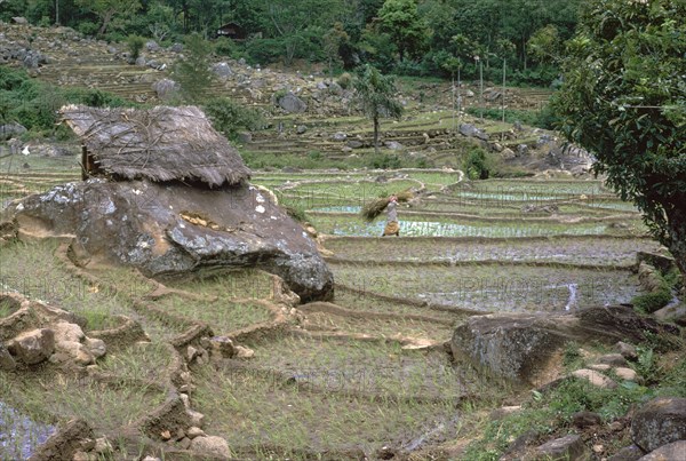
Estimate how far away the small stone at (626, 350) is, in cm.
773.4
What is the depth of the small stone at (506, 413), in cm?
683.0
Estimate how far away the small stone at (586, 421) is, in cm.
594.9
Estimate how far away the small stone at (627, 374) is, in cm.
698.0
